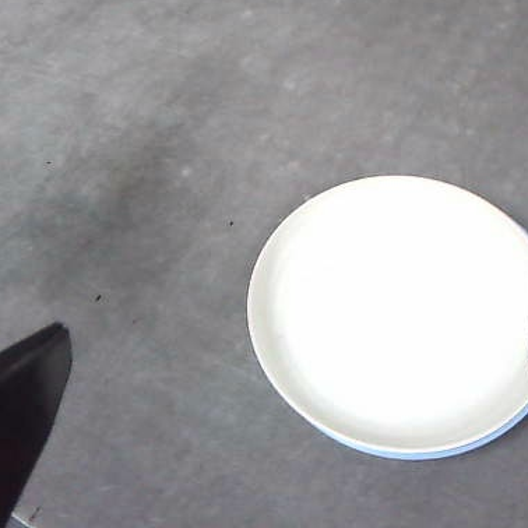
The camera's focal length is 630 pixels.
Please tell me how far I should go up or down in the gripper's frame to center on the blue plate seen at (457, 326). down: 0.171 m
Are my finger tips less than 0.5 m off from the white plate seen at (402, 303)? yes
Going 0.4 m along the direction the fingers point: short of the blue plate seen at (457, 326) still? no
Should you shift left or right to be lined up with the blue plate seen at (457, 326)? right
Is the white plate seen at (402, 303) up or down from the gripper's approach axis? down
